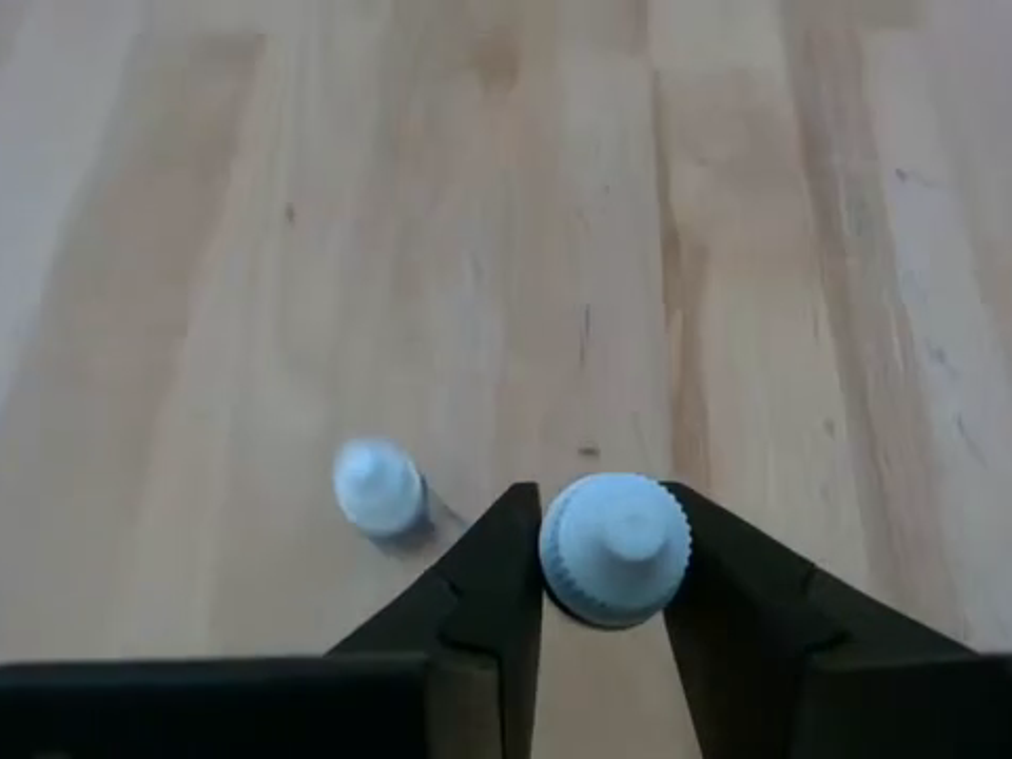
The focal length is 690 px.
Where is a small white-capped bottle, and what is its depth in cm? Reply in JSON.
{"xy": [614, 547], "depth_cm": 8.3}
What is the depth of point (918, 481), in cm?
17.7
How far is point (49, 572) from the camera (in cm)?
17.0
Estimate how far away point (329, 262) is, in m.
0.206
